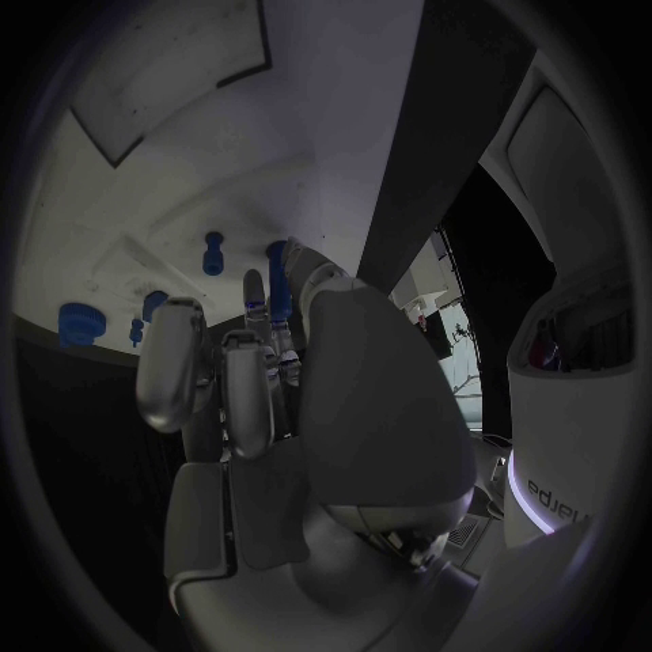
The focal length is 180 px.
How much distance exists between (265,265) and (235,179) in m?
0.078

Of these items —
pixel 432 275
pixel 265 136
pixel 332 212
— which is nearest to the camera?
pixel 265 136

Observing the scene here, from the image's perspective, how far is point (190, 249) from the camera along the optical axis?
105mm

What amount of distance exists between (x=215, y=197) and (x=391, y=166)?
11.2 cm

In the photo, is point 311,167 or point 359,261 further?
point 359,261

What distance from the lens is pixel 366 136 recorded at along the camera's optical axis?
7.9cm

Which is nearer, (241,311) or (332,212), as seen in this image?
(332,212)

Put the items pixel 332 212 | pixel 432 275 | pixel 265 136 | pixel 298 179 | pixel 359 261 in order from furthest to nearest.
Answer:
pixel 432 275, pixel 359 261, pixel 332 212, pixel 298 179, pixel 265 136

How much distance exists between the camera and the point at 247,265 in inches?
5.74

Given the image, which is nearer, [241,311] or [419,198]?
[419,198]

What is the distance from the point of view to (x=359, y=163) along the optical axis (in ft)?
0.312

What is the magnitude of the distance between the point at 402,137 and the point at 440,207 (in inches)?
4.07

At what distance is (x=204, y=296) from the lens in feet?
0.535

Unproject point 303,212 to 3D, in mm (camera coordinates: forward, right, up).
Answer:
(115, -12, 61)

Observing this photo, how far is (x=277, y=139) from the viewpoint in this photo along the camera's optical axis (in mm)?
69

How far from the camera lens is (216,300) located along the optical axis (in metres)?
0.180

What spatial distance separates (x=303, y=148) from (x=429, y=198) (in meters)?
0.129

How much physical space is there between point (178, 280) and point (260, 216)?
0.288ft

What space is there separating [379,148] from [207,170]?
96 millimetres

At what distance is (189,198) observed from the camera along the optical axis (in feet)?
0.249

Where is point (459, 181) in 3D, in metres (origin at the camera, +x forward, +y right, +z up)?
(0.122, 0.130, 0.108)

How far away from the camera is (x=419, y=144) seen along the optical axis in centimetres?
8.7

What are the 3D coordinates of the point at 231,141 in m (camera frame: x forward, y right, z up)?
(0.062, -0.041, 0.067)
